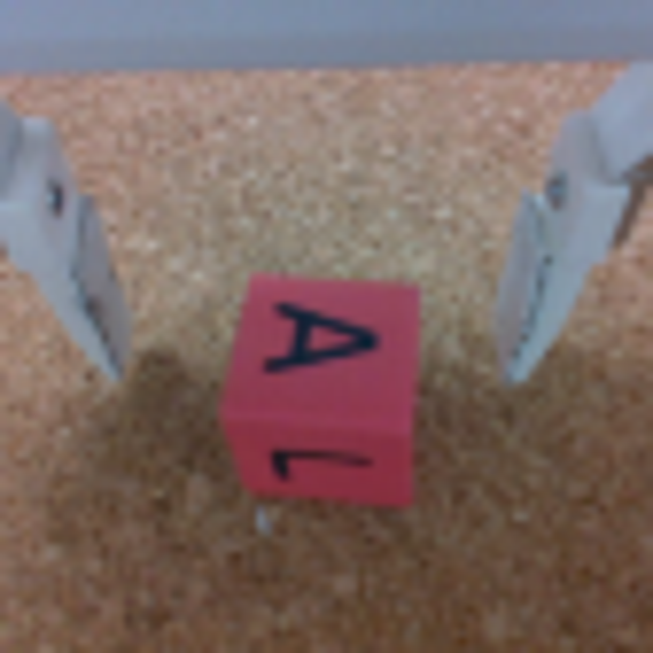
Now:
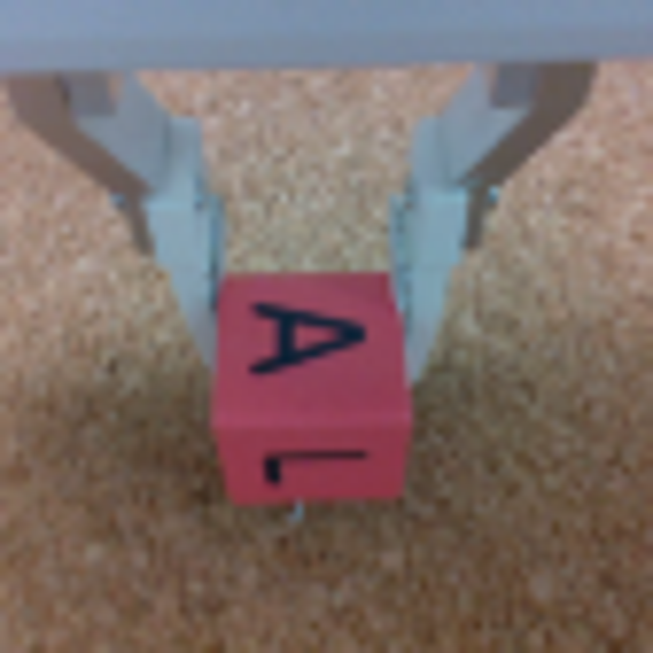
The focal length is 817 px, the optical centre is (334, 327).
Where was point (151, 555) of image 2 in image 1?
[104, 563]
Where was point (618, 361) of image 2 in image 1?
[606, 393]
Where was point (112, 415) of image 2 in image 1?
[84, 422]
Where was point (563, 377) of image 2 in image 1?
[546, 406]
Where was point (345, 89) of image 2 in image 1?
[358, 105]
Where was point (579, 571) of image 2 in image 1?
[538, 611]
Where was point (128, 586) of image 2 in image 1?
[77, 593]
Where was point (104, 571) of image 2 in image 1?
[57, 575]
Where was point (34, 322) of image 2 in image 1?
[24, 325]
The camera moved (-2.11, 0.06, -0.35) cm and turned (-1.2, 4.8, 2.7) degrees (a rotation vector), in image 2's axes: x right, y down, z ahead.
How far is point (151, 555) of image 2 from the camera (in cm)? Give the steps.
In image 1: (104, 563)
Lens distortion: small
Corrected for the turn = (104, 563) rotated by (1.2, -4.8, -2.7) degrees = (41, 563)
Shift in x = 41 - 151 = -110 px
Pixels from centre = 41 - 334 = -293 px
Depth = (focal length × move right - pixels from centre × move ahead) / shift = (817 × (-2.11) - (-293) × (-0.35)) / (-110) = (-1723.87 - 102.55) / (-110) = -1826.42 / (-110) = 16.6 cm
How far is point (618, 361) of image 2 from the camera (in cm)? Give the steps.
In image 1: (606, 393)
Lens distortion: small
Corrected for the turn = (606, 393) rotated by (1.2, -4.8, -2.7) degrees = (534, 363)
Shift in x = 534 - 618 = -84 px
Pixels from centre = 534 - 334 = 200 px
Depth = (focal length × move right - pixels from centre × move ahead) / shift = (817 × (-2.11) - 200 × (-0.35)) / (-84) = (-1723.87 - (-70)) / (-84) = -1653.87 / (-84) = 19.7 cm
